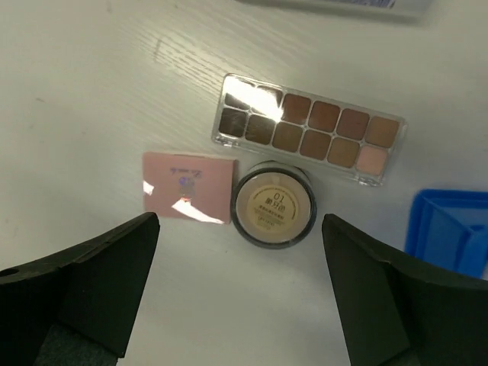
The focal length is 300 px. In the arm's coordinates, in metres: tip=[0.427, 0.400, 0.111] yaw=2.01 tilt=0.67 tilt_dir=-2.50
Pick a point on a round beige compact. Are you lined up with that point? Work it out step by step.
Round beige compact: pixel (273, 206)
Going straight down, the gripper lands at: (257, 187)
Offset right in the image ~ 0.012 m
Offset up in the image ~ -0.013 m
Image right, in the arm's axes = (cos(yaw), sin(yaw)) = (cos(2.01), sin(2.01)) = (-0.425, 0.905)
Image up, in the arm's axes = (-sin(yaw), cos(yaw)) = (-0.905, -0.425)
Move = offset right * image right + offset up * image up = 0.012 * (-0.425, 0.905) + (-0.013) * (-0.905, -0.425) = (0.007, 0.016) m
Target = tip + move = (0.427, 0.400) + (0.007, 0.016) = (0.434, 0.416) m
Distance to move = sqrt(0.007**2 + 0.016**2) = 0.017 m
Lined up (within 0.02 m)? 0.017 < 0.02, so yes
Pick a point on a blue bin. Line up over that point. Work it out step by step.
Blue bin: pixel (447, 226)
Going straight down, the gripper lands at: (257, 187)
Offset right in the image ~ 0.117 m
Offset up in the image ~ -0.013 m
Image right, in the arm's axes = (cos(yaw), sin(yaw)) = (cos(2.01), sin(2.01)) = (-0.425, 0.905)
Image up, in the arm's axes = (-sin(yaw), cos(yaw)) = (-0.905, -0.425)
Move = offset right * image right + offset up * image up = 0.117 * (-0.425, 0.905) + (-0.013) * (-0.905, -0.425) = (-0.038, 0.111) m
Target = tip + move = (0.427, 0.400) + (-0.038, 0.111) = (0.389, 0.511) m
Distance to move = sqrt((-0.038)**2 + 0.111**2) = 0.117 m
Lined up to begin with (within 0.02 m)? 0.117 >= 0.02, so no
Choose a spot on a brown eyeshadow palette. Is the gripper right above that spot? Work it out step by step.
Brown eyeshadow palette: pixel (263, 117)
Going straight down, the gripper lands at: (257, 187)
Offset right in the image ~ 0.002 m
Offset up in the image ~ 0.049 m
Image right, in the arm's axes = (cos(yaw), sin(yaw)) = (cos(2.01), sin(2.01)) = (-0.425, 0.905)
Image up, in the arm's axes = (-sin(yaw), cos(yaw)) = (-0.905, -0.425)
Move = offset right * image right + offset up * image up = 0.002 * (-0.425, 0.905) + 0.049 * (-0.905, -0.425) = (-0.045, -0.019) m
Target = tip + move = (0.427, 0.400) + (-0.045, -0.019) = (0.382, 0.381) m
Distance to move = sqrt((-0.045)**2 + (-0.019)**2) = 0.049 m
Lined up (within 0.02 m)? 0.049 >= 0.02, so no
